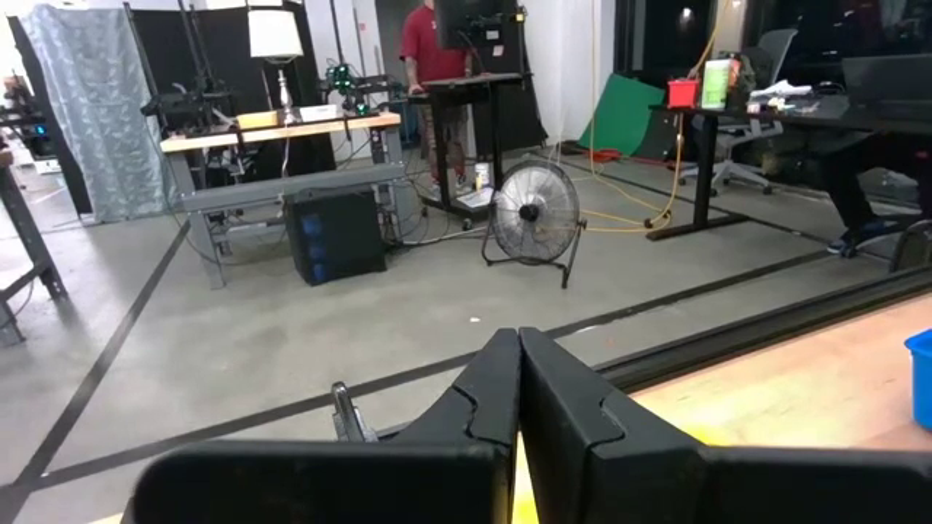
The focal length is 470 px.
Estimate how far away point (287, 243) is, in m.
3.15
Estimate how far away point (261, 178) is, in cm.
277.8
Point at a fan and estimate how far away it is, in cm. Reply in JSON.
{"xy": [535, 223], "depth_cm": 232.8}
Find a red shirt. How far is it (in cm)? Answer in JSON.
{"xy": [441, 63], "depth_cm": 309.8}
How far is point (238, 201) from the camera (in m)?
2.41
